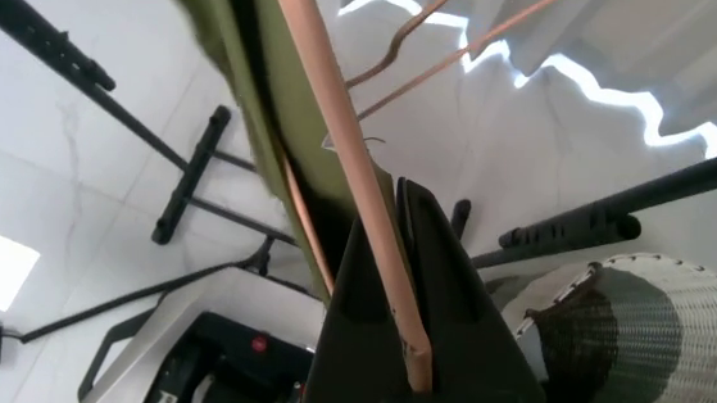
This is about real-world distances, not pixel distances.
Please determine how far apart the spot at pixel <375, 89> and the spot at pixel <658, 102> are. roughly 83.1 cm
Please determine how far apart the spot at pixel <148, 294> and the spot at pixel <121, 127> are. roughly 47.1 cm
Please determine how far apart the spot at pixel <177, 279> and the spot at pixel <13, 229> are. roughly 46.3 cm
